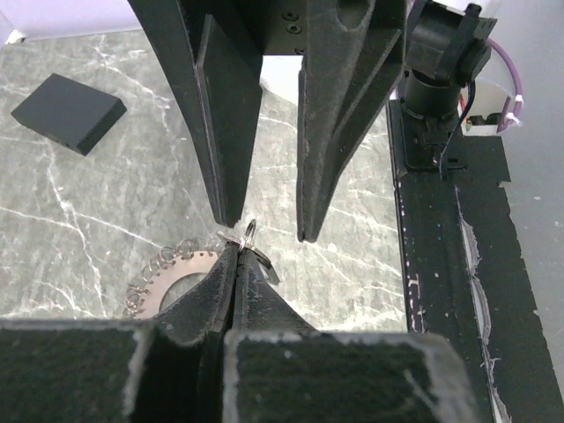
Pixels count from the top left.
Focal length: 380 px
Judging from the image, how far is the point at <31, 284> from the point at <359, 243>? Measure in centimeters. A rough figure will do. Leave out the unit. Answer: 40
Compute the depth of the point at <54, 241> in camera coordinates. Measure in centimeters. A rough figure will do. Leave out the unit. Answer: 47
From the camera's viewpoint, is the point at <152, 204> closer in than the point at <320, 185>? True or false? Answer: False
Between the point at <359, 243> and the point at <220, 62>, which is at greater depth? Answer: point at <359, 243>
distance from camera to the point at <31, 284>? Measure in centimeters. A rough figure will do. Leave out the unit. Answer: 45
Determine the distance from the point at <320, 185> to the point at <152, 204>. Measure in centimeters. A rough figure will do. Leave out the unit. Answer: 40
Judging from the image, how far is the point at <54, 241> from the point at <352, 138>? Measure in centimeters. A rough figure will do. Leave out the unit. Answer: 47
